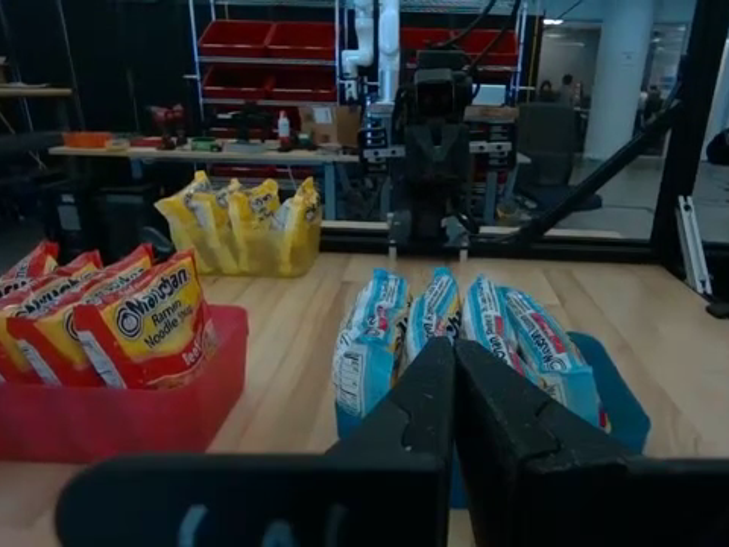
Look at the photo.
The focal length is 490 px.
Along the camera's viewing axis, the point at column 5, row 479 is 33.8 cm out.
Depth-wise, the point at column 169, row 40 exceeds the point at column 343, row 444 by 398.1 cm.
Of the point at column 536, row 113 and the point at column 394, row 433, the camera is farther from the point at column 536, row 113.
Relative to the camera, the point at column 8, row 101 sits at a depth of 384.7 cm.
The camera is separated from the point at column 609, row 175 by 67.8 cm.
